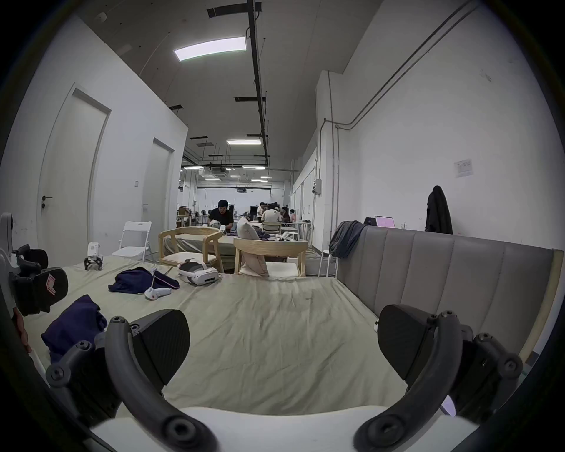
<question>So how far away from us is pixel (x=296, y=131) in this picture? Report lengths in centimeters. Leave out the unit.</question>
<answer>641.4</answer>
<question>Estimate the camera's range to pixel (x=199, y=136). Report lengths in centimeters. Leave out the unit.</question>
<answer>673.4</answer>
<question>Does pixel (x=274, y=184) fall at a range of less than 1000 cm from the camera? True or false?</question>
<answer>true</answer>
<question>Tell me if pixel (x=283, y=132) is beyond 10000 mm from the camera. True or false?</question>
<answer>false</answer>
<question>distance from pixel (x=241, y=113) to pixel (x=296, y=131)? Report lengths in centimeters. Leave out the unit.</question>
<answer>240.3</answer>
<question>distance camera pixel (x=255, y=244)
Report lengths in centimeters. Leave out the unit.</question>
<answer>103.3</answer>
